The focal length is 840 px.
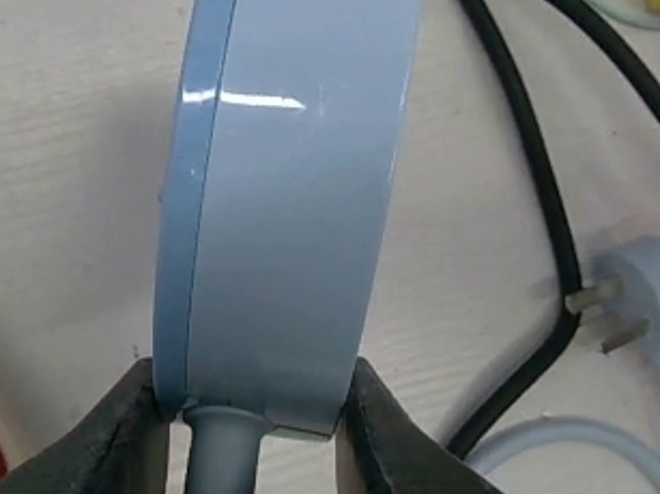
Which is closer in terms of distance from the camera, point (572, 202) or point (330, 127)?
point (330, 127)

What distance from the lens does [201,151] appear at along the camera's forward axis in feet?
0.33

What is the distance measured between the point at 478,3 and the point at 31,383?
7.03 inches

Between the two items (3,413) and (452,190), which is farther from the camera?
(452,190)

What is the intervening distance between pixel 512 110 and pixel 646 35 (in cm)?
6.9

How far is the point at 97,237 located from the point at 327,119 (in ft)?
0.49

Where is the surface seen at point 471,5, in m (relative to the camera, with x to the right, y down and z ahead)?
(0.046, -0.078, 0.270)

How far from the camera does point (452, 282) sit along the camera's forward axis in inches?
10.65

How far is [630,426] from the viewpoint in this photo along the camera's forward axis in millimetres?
292

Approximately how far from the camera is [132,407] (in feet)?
0.39

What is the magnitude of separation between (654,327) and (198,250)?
0.20 meters

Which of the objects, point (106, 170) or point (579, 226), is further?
point (579, 226)

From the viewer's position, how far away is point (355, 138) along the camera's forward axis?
0.326ft

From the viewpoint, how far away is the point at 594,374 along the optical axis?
28.8 cm

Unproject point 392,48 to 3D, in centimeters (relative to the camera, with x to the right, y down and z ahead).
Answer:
(0.7, -2.4, 10.0)

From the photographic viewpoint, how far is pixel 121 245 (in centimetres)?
23.4

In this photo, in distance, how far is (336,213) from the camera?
0.10 m

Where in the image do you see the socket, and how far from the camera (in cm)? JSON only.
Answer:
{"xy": [302, 119], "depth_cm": 9.9}
